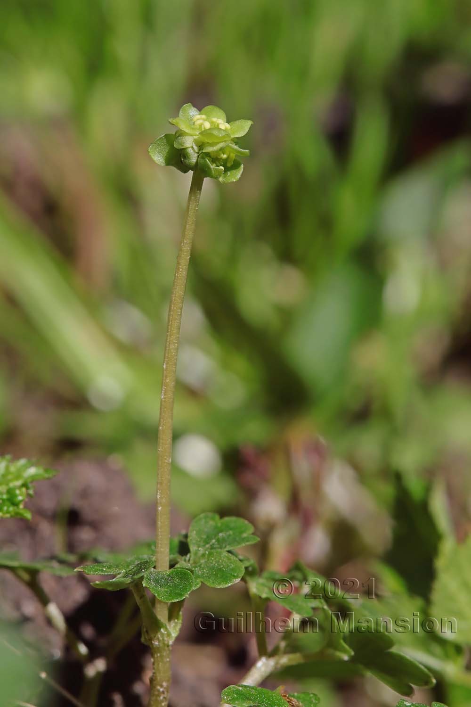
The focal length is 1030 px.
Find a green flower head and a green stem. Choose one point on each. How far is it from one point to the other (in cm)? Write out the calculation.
Green flower head: pixel (203, 143), depth ≈ 8.4 cm
Green stem: pixel (169, 389), depth ≈ 8.5 cm
Gap in the image plane ≈ 2.0 cm
Depth gap = 8.5 − 8.4 = 0.1 cm
Distance = √(gap in the image plane² + depth gap²) = √(2.0² + 0.1²) = 2.0 cm
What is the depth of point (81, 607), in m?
0.11
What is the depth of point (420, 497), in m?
0.12
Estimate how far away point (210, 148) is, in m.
0.08
